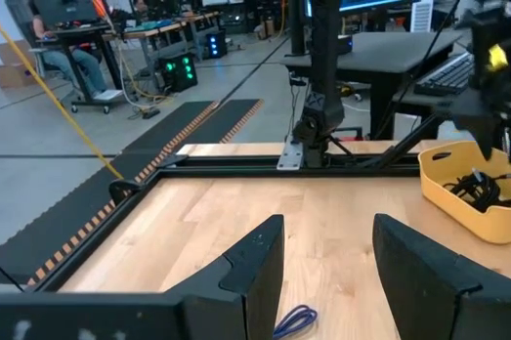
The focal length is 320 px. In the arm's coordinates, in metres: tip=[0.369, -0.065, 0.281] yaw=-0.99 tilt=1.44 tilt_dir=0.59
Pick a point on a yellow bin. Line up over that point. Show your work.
Yellow bin: pixel (505, 224)
Going straight down, the gripper lands: below the picture
Offset right in the picture ≈ 0.272 m
Offset up in the picture ≈ 0.283 m
Picture right, in the arm's axes = (cos(yaw), sin(yaw)) = (cos(-0.99), sin(-0.99)) = (0.549, -0.836)
Picture up, in the arm's axes = (-sin(yaw), cos(yaw)) = (0.836, 0.549)
Move = offset right · picture right + offset up · picture up = 0.272 · (0.549, -0.836) + 0.283 · (0.836, 0.549) = (0.386, -0.072) m
New position = tip + move = (0.369, -0.065) + (0.386, -0.072) = (0.755, -0.137) m
Distance to move = √(0.386² + (-0.072)²) = 0.393 m
Lined up before moving (within 0.02 m)? 0.393 ≥ 0.02, so no
